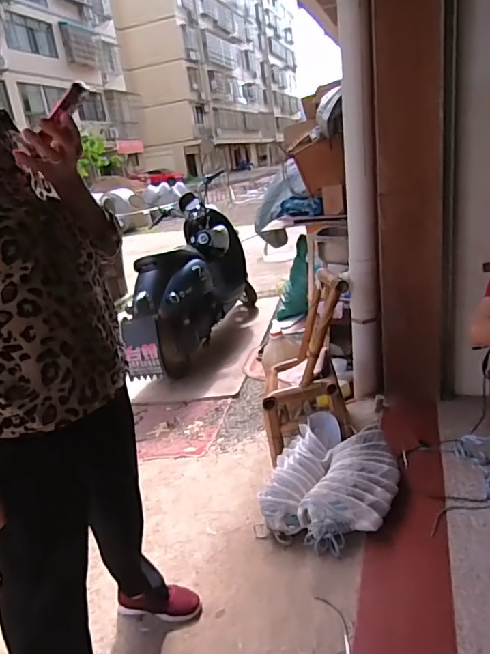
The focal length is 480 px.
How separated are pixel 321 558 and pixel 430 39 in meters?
1.641

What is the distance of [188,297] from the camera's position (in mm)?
2672

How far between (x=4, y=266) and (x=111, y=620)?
3.359 feet

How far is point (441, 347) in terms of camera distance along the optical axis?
1866 millimetres

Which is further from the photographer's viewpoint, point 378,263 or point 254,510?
point 378,263

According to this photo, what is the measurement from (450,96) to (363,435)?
116.1cm

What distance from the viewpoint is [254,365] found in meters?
2.602

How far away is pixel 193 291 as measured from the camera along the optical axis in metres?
2.683

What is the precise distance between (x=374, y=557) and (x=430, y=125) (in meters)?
1.424

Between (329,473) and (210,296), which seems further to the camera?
(210,296)

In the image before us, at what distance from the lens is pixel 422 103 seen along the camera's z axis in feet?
5.600

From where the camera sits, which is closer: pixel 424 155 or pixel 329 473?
pixel 329 473

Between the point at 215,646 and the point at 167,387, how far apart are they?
151.9cm

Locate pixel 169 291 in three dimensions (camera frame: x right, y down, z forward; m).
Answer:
(-0.401, -0.187, 2.563)

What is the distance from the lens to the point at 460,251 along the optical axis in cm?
171.4

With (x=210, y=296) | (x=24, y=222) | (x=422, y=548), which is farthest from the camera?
(x=210, y=296)

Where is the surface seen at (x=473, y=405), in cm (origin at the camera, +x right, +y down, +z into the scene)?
(78.6, 27.2, 166.1)

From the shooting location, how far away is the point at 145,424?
2303 mm

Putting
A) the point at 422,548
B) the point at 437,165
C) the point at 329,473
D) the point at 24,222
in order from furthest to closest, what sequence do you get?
the point at 437,165 → the point at 329,473 → the point at 422,548 → the point at 24,222

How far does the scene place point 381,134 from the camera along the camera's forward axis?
6.198 feet

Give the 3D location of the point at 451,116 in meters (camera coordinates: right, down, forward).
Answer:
(0.700, -0.714, 1.635)

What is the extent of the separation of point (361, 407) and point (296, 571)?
0.802m

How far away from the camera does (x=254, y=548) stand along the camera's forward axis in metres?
1.388
